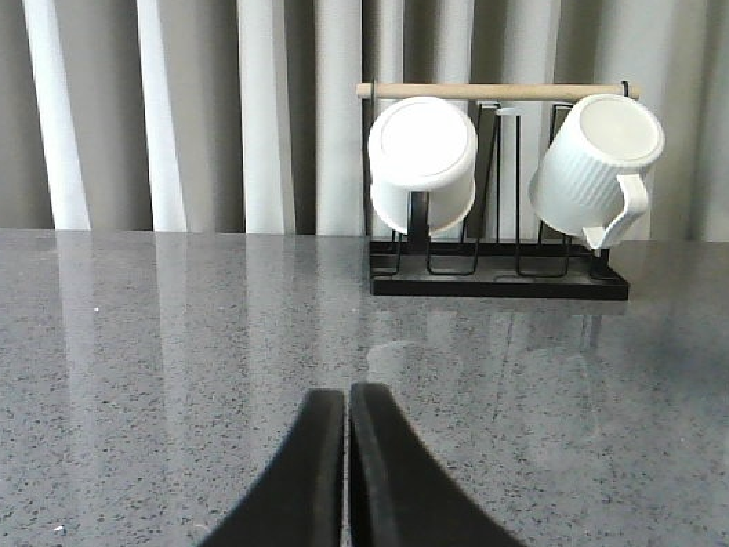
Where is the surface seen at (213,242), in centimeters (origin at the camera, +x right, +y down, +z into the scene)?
(-16.5, -3.4, 73.7)

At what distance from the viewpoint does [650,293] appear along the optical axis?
60.7cm

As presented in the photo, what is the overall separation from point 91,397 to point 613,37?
24.37 inches

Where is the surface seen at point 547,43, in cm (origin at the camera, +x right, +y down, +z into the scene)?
(18.7, -23.6, 69.5)

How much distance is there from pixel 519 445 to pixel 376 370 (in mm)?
114

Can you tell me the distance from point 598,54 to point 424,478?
0.75 metres

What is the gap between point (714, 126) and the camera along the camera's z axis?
760 millimetres

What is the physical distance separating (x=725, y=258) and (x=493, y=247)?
0.24m

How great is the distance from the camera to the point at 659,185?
2.508ft

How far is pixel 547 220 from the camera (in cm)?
59.0

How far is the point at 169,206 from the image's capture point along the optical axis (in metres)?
0.77

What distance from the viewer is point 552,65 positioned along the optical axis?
2.327 feet

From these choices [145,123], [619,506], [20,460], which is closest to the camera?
[619,506]

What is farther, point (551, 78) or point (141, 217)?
point (141, 217)

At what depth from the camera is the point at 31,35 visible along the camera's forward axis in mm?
726

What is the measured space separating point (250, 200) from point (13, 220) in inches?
11.49

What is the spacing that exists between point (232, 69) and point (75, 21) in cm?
16.9

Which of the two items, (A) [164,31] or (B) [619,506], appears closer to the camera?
(B) [619,506]

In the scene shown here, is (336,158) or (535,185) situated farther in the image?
(336,158)

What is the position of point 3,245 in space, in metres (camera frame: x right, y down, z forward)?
(-0.381, -0.030, 0.718)

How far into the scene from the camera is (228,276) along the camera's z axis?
2.065ft

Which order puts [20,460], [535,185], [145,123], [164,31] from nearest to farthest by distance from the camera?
[20,460] < [535,185] < [164,31] < [145,123]

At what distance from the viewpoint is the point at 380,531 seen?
74mm
